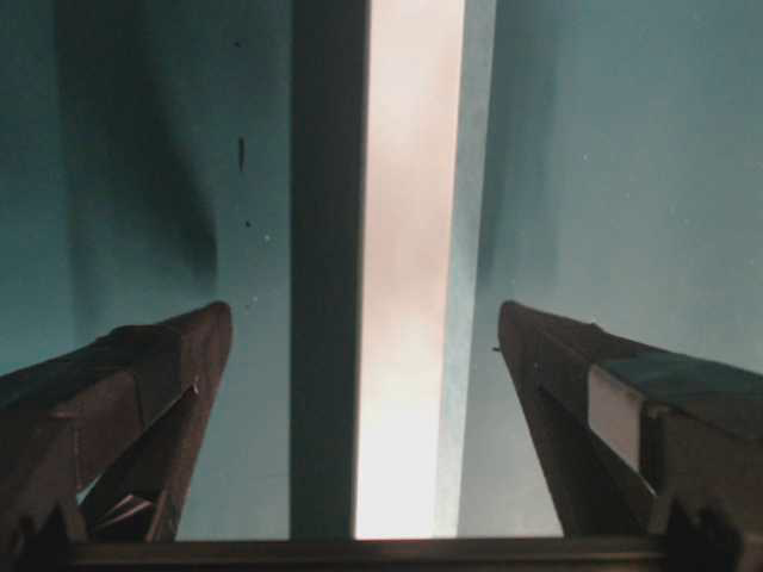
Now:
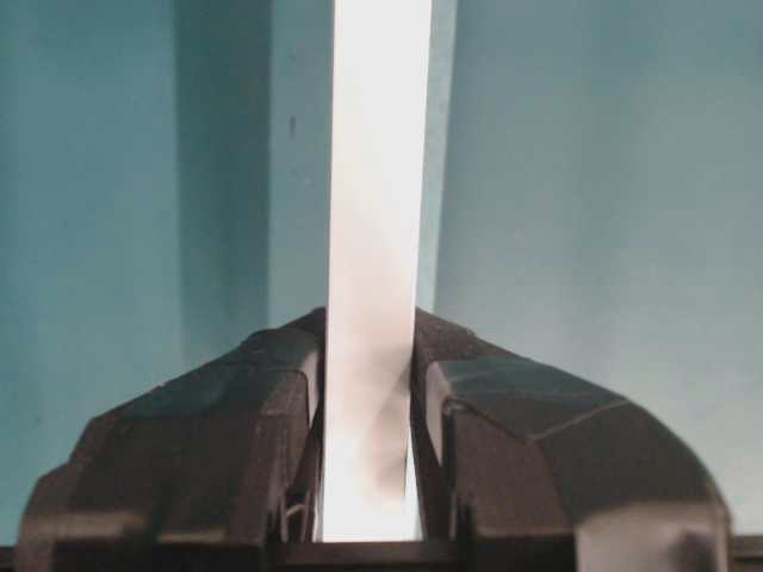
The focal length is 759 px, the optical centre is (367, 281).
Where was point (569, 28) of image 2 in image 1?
out of view
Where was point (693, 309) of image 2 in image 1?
out of view
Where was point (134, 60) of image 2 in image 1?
out of view
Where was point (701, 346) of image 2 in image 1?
out of view
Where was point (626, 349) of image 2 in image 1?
out of view
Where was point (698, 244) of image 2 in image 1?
out of view
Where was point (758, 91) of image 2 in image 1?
out of view
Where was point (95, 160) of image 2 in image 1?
out of view
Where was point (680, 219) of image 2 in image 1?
out of view
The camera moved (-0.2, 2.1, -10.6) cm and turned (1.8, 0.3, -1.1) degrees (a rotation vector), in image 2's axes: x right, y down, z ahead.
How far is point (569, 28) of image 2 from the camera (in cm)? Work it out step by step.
In image 1: out of view, so can't triangulate
Depth: about 25.5 cm
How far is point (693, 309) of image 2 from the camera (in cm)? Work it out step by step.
In image 1: out of view, so can't triangulate
Depth: about 28.0 cm
